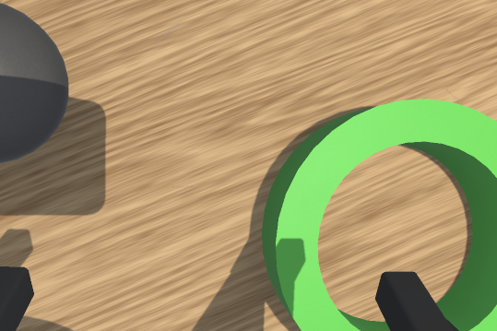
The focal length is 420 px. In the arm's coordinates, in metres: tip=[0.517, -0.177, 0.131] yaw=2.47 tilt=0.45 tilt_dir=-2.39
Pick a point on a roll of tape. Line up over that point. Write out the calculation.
Roll of tape: pixel (308, 199)
Spot straight below the gripper: (192, 230)
Offset right in the picture ≈ 0.041 m
Offset up in the picture ≈ 0.016 m
Picture right, in the arm's axes = (cos(yaw), sin(yaw)) = (cos(2.47), sin(2.47)) = (-0.783, 0.622)
Picture up, in the arm's axes = (-sin(yaw), cos(yaw)) = (-0.622, -0.783)
Move = offset right * picture right + offset up * picture up = 0.041 * (-0.783, 0.622) + 0.016 * (-0.622, -0.783) = (-0.042, 0.013) m
New position = tip + move = (0.517, -0.177) + (-0.042, 0.013) = (0.475, -0.164) m
Length of the move = sqrt((-0.042)^2 + 0.013^2) = 0.044 m
Lined up already (within 0.02 m)? 0.044 >= 0.02, so no
